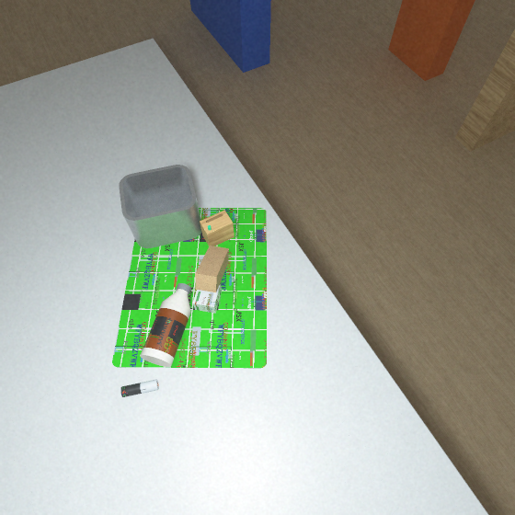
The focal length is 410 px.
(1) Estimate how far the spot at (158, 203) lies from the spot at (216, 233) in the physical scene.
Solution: ~199 mm
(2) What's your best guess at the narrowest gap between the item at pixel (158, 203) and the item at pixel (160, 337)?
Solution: ~131 mm
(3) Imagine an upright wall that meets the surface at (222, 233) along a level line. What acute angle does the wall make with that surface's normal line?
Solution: ~89 deg
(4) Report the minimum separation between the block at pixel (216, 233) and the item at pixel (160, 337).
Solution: ~124 mm
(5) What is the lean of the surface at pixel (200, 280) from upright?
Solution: ~27 deg
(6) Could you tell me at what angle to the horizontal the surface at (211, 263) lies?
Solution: ~27 deg
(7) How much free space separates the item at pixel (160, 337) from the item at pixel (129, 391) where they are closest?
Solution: ~29 mm
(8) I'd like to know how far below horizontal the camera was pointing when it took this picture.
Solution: ~60 deg
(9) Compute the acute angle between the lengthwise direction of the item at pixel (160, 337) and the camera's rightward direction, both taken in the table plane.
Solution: ~75 deg
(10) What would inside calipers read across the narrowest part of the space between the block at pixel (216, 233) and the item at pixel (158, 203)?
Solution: ~8 mm
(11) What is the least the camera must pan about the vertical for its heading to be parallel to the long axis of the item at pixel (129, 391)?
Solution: ~79 deg
